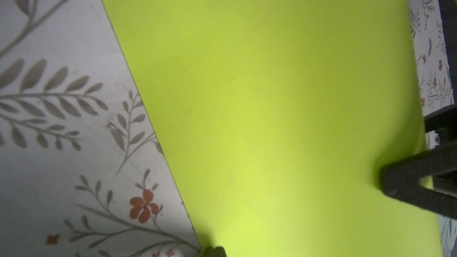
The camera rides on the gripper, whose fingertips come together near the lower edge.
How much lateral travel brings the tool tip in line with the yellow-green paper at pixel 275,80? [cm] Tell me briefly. Estimate: 3.6 cm to the right.
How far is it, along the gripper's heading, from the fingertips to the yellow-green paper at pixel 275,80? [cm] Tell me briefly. 5.0 cm from the fingertips.
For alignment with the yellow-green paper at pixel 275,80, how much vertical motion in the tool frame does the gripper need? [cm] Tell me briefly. Looks like 7.5 cm up.
